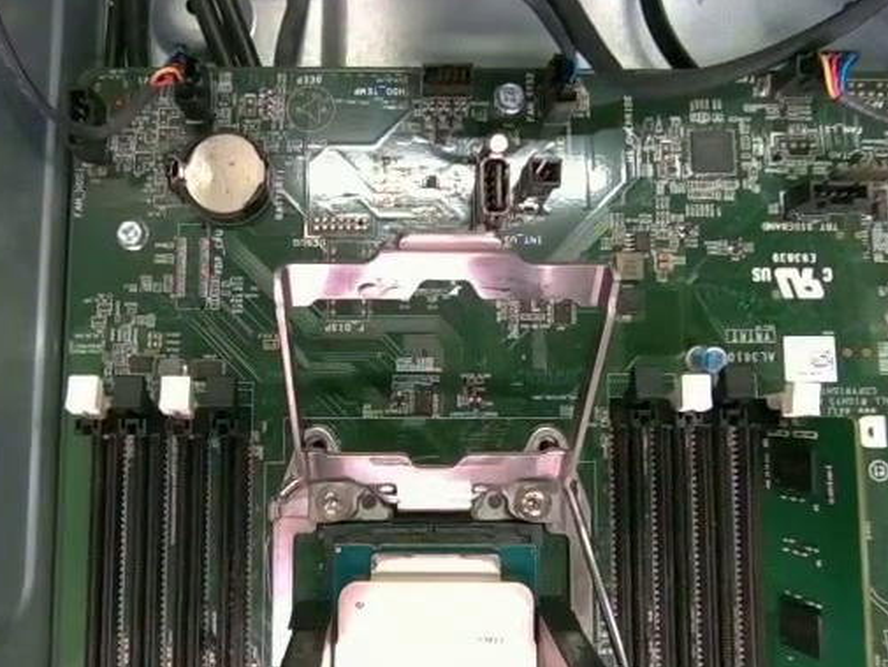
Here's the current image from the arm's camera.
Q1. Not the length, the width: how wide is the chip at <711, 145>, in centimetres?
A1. 1.2 cm

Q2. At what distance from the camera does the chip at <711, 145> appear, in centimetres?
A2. 17.6 cm

